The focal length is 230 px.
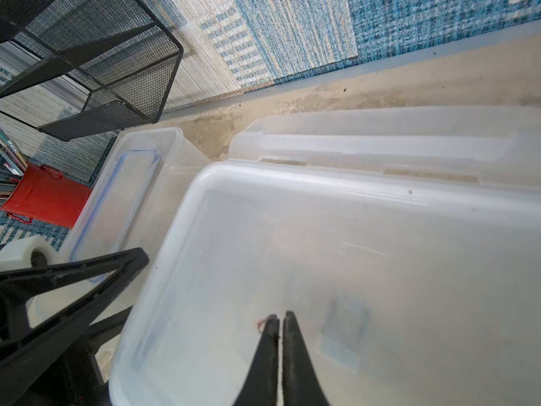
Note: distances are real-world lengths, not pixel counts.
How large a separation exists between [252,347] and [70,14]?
1.789 feet

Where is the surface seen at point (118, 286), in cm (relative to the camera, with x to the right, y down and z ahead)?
(-8.9, 4.5, 13.9)

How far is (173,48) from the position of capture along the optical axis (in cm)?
36.1

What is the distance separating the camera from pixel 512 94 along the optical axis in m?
0.186

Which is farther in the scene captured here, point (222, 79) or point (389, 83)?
point (222, 79)

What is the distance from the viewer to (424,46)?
0.891 ft

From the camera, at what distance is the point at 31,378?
10.3 cm

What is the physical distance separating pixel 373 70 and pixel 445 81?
8.7cm

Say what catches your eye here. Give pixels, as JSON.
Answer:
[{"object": "deep lunch box", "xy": [400, 273]}]

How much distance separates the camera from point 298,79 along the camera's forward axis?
0.363 m

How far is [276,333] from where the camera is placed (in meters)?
0.083

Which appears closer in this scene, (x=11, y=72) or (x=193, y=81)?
(x=193, y=81)

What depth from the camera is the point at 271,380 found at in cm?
6.4

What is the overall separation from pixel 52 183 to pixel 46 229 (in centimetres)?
16.3

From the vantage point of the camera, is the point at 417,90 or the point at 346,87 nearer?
the point at 417,90

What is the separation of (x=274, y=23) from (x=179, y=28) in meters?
0.158

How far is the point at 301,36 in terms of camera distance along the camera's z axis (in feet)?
1.014

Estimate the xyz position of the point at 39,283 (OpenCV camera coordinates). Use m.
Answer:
(-0.116, 0.038, 0.121)
